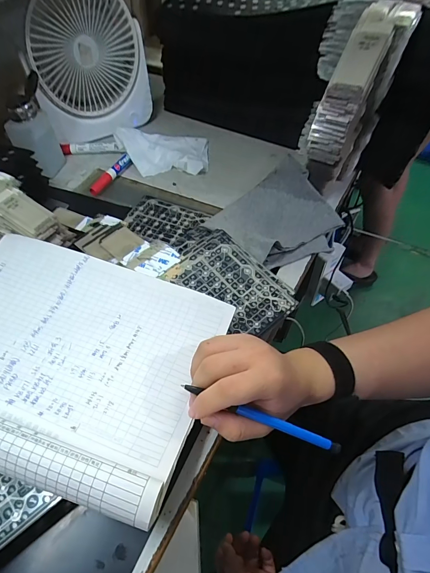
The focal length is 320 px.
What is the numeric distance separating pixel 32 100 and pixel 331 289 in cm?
78.2

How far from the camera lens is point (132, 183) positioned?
551mm

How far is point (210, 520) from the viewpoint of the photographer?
95.2 centimetres

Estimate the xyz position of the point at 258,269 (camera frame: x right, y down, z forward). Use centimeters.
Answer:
(4.8, -1.6, 38.1)

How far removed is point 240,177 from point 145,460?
465 mm

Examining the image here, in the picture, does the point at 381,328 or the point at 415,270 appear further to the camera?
the point at 415,270

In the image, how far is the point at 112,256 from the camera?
1.282 ft

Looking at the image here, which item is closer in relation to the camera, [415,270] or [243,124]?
[243,124]

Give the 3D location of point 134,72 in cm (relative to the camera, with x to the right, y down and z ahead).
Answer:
(-14.0, -35.0, 58.8)

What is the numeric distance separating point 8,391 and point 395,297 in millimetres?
1676

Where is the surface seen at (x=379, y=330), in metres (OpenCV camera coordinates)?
(0.177, 0.052, 0.362)

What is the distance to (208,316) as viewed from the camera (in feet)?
1.076

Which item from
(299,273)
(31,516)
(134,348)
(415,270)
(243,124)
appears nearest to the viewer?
(31,516)

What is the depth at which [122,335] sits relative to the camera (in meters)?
0.309

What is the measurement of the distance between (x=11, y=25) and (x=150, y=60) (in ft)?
1.177

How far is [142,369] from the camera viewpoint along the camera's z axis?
0.940ft

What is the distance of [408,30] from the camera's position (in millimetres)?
419

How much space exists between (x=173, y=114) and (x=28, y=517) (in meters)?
0.709

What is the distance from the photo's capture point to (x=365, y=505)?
0.365m

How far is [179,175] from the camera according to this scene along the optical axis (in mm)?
557

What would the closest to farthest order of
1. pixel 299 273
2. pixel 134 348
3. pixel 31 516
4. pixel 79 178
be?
1. pixel 31 516
2. pixel 134 348
3. pixel 299 273
4. pixel 79 178

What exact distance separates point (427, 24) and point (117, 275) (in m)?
0.443

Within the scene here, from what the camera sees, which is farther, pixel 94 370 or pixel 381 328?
pixel 381 328
